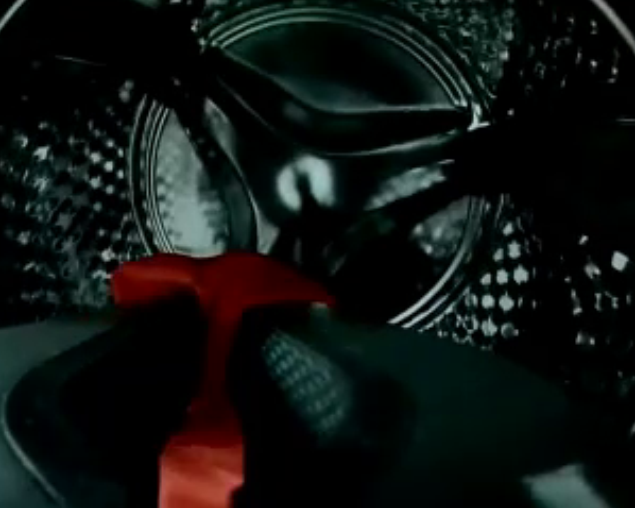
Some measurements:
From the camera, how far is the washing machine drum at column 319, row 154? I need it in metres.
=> around 0.412 metres
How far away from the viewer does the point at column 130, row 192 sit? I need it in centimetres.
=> around 40.8 centimetres
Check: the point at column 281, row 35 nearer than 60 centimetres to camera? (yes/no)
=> yes
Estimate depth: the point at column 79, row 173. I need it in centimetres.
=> around 30.8 centimetres
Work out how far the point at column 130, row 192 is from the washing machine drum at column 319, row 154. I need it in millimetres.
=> around 277 millimetres
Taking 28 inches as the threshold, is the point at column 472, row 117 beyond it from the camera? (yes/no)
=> no
